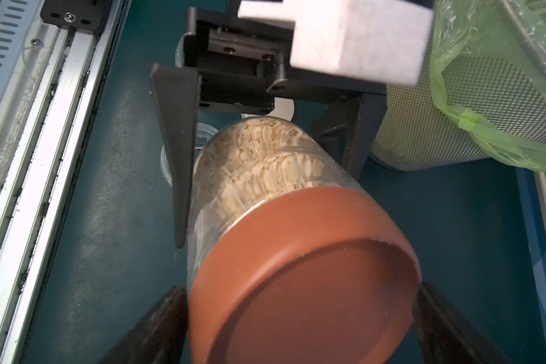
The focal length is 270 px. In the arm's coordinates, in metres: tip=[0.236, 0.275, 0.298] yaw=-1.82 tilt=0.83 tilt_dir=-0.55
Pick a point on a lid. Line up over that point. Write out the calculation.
Lid: at (307, 280)
Going straight down, the gripper lands at: (297, 303)
Gap right in the image ≈ -0.004 m
Gap up in the image ≈ 0.009 m
Image right, in the arm's axes = (cos(yaw), sin(yaw)) = (cos(-1.82), sin(-1.82)) = (-0.247, -0.969)
Image up, in the arm's axes = (-sin(yaw), cos(yaw)) = (0.969, -0.247)
Move = gap right × image right + gap up × image up = -0.004 × (-0.247, -0.969) + 0.009 × (0.969, -0.247) = (0.010, 0.002) m
Goal = tip + move = (0.236, 0.275) + (0.010, 0.002) = (0.246, 0.277) m
Length of the move = √(0.010² + 0.002²) = 0.010 m
Already lined up (within 0.02 m)? 0.010 < 0.02, so yes
